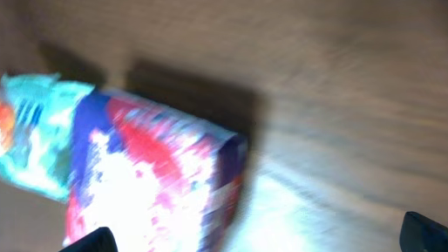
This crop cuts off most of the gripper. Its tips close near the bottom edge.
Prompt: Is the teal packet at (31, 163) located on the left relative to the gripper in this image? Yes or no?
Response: yes

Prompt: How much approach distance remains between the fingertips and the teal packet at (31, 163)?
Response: The teal packet at (31, 163): 14.0 centimetres.

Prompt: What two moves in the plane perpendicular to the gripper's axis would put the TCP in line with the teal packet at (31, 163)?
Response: Move 19.0 centimetres to the left and 4.9 centimetres down.

